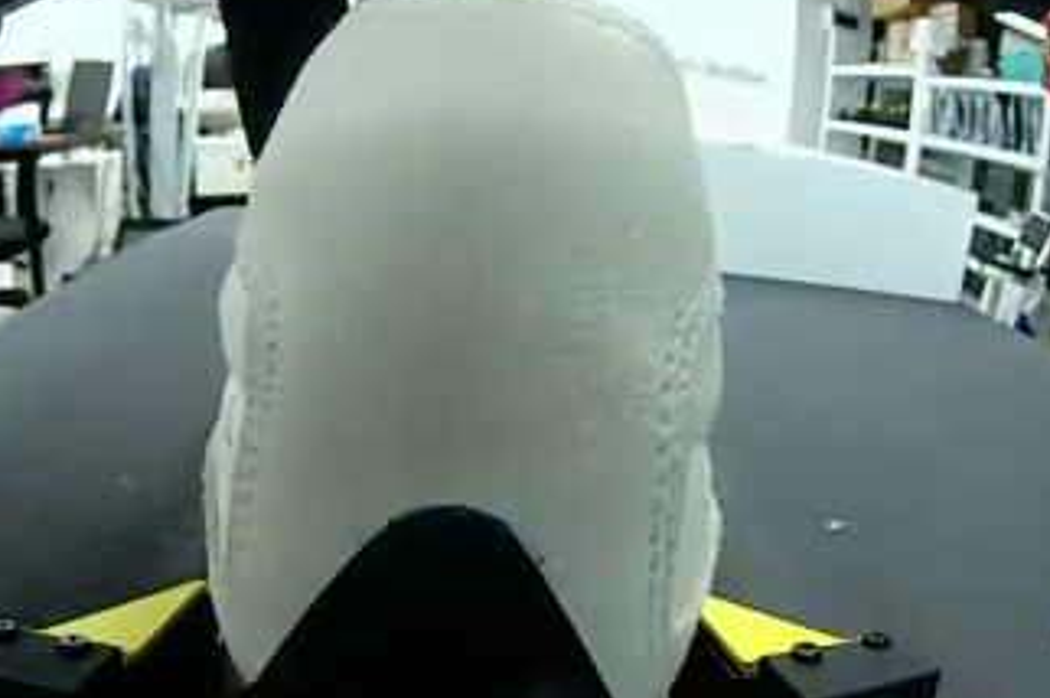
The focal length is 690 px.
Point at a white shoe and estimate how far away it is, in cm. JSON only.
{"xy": [474, 295], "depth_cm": 7.2}
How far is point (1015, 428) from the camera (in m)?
0.252
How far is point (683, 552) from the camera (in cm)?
7.8
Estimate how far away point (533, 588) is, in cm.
7.0
